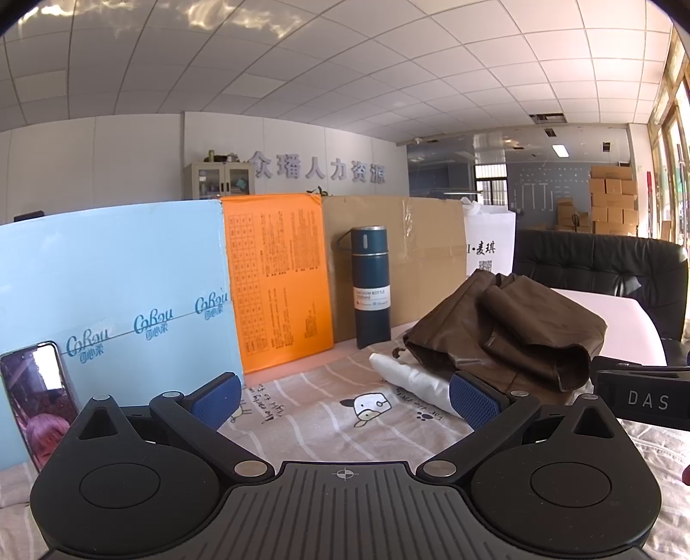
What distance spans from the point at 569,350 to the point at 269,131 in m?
4.762

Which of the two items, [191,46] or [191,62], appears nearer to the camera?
[191,46]

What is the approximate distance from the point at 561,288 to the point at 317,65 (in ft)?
9.848

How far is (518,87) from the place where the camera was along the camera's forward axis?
288.0 centimetres

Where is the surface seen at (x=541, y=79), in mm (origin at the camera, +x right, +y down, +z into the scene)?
(2224, -2469, 2538)

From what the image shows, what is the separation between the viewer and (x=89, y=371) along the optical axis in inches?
10.07

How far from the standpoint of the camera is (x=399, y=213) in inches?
26.27

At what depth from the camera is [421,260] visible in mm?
715

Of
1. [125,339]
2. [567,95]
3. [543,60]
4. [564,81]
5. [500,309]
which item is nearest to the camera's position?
[125,339]

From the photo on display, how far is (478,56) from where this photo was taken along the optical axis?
2.349 metres

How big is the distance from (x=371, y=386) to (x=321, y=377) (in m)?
0.104

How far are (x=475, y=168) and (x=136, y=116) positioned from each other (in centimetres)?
589.1

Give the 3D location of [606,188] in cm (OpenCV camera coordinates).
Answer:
(318.7, -131.6, 281.6)

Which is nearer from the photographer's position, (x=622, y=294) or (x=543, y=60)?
(x=622, y=294)

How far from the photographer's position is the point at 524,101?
10.663 ft

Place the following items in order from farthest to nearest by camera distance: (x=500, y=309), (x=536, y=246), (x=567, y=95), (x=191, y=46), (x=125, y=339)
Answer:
(x=567, y=95), (x=191, y=46), (x=536, y=246), (x=500, y=309), (x=125, y=339)

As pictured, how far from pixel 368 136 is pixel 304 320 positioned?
5747 millimetres

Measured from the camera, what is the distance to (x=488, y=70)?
2.610m

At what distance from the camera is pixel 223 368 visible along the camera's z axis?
0.418 m

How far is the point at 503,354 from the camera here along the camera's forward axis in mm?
348

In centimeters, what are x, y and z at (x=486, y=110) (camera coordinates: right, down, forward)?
(204.4, -271.7, 381.5)

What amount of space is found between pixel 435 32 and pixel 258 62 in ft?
5.532

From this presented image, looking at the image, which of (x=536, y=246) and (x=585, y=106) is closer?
(x=536, y=246)
